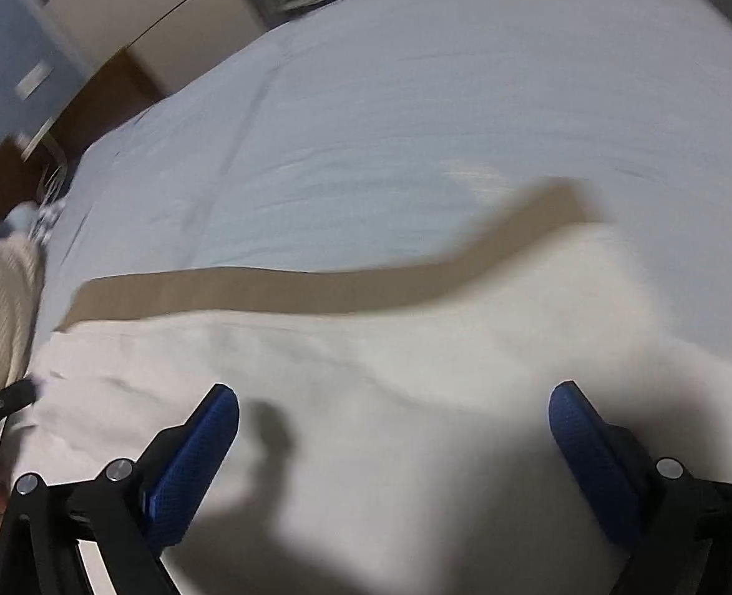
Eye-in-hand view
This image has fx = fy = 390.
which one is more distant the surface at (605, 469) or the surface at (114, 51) surface at (114, 51)
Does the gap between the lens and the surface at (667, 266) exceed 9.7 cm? Yes
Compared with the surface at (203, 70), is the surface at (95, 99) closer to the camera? Yes
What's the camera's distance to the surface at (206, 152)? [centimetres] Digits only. 44.0
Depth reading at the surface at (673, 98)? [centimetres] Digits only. 17.6
